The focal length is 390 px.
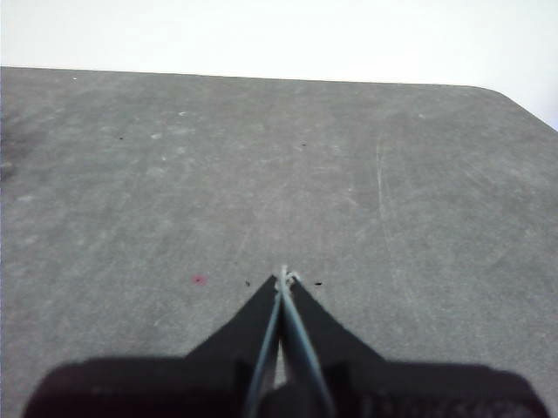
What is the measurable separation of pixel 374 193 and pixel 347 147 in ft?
0.362

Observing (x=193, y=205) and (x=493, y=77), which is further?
(x=493, y=77)

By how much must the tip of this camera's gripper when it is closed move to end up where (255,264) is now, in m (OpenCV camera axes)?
(-0.025, 0.019, 0.180)

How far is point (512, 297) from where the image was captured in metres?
0.299

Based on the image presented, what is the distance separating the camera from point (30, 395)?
0.216 meters

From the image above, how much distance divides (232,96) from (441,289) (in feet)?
1.520

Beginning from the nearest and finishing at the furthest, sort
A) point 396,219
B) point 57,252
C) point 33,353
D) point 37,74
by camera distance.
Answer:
point 33,353 → point 57,252 → point 396,219 → point 37,74

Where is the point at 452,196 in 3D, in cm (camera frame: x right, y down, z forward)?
(17.5, -1.2, 41.5)

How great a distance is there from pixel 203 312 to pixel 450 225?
240 mm

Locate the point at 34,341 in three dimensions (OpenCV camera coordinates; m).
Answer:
(-0.156, 0.083, 0.244)

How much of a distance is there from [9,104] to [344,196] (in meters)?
0.491

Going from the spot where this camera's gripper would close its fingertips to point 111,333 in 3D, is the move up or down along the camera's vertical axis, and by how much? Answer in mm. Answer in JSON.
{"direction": "down", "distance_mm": 55}

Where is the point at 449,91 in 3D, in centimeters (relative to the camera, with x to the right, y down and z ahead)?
(30.2, -21.7, 73.1)

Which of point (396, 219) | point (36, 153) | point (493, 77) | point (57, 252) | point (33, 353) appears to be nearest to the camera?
point (33, 353)

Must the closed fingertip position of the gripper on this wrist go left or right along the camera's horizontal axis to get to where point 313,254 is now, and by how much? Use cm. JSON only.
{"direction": "right", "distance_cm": 2.3}

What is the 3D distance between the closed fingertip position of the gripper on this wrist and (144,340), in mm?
158

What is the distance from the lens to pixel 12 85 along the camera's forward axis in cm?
61.9

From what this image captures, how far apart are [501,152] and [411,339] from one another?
0.353 m

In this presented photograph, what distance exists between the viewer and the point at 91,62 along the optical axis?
69.5 cm

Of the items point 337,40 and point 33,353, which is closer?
point 33,353

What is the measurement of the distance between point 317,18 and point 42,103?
1.456 ft

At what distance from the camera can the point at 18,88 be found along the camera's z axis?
610 mm

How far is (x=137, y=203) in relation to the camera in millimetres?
373

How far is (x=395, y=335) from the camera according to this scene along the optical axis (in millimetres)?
264

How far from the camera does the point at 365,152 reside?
491mm

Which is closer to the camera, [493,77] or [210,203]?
[210,203]

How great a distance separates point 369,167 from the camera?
0.458m
